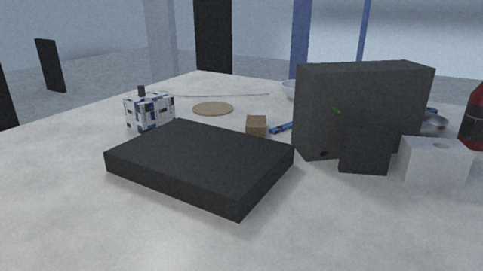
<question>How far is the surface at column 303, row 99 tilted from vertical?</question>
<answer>0°.</answer>
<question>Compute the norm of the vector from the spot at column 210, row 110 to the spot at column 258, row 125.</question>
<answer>15.4 cm.</answer>
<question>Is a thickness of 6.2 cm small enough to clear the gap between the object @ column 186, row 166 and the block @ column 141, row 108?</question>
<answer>No.</answer>
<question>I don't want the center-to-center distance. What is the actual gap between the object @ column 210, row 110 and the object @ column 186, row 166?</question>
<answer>9.4 cm.</answer>
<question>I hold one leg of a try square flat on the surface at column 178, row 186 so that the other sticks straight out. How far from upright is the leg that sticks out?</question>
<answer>90°.</answer>
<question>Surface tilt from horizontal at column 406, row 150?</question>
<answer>90°.</answer>
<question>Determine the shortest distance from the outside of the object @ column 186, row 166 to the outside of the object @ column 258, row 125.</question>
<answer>4.6 cm.</answer>
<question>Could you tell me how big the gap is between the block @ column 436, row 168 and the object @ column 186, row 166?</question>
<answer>14.4 cm.</answer>
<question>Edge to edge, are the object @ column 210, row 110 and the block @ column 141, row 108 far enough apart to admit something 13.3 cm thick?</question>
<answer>No.</answer>
